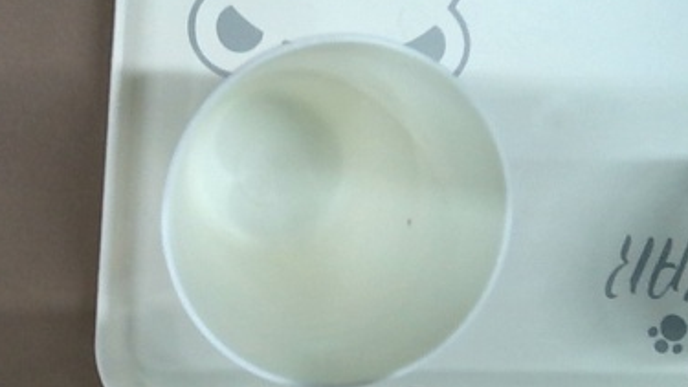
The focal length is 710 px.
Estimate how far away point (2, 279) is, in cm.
22.5
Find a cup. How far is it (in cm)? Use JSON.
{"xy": [336, 206], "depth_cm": 23.5}
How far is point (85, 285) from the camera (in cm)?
22.9
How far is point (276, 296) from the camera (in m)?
0.219
